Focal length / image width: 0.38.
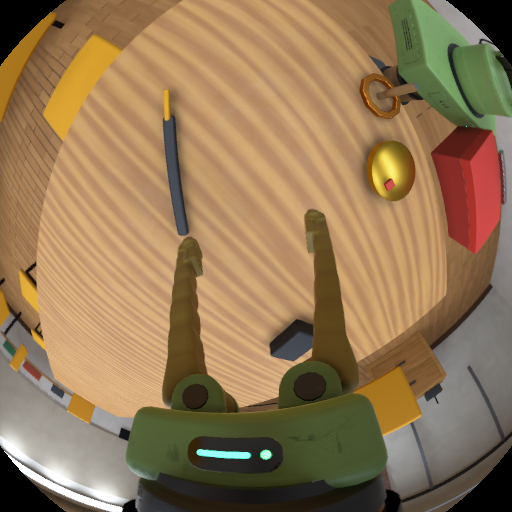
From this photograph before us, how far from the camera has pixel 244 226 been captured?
1.143ft

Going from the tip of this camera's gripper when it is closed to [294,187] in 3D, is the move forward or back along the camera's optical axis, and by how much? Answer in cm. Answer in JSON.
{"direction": "forward", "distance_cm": 14.3}

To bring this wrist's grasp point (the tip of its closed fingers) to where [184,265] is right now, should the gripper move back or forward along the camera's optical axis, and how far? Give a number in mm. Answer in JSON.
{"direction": "back", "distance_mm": 40}

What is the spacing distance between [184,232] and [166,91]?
256 mm

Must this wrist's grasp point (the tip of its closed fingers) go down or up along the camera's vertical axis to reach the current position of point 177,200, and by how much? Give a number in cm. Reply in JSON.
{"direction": "up", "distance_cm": 7.6}

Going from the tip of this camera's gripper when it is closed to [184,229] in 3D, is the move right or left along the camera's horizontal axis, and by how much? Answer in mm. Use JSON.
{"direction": "left", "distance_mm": 126}

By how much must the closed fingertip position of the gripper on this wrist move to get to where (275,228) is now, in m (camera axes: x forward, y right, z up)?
(0.180, 0.041, 0.031)

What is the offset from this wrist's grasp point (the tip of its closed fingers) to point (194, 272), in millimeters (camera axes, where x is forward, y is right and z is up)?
(-32, -42, -32)

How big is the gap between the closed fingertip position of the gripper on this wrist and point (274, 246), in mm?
203

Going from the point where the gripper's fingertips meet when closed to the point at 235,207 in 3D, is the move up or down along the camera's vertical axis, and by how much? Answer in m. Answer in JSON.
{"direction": "up", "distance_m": 0.066}

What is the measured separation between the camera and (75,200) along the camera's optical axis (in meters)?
0.289

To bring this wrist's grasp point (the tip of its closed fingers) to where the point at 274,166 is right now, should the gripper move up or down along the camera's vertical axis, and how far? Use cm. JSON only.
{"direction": "up", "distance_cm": 13.0}

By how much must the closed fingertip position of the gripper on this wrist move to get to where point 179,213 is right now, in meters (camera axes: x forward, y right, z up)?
(0.143, -0.131, 0.055)

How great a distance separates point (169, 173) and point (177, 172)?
0.047ft

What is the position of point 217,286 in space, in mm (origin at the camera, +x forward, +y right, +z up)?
(413, -85, -67)

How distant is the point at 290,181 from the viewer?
31.0 cm

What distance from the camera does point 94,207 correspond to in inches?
11.98

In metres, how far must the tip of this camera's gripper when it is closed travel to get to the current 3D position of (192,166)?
0.204

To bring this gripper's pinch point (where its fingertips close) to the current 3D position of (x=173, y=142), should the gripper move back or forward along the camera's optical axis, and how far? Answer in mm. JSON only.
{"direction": "forward", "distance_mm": 82}
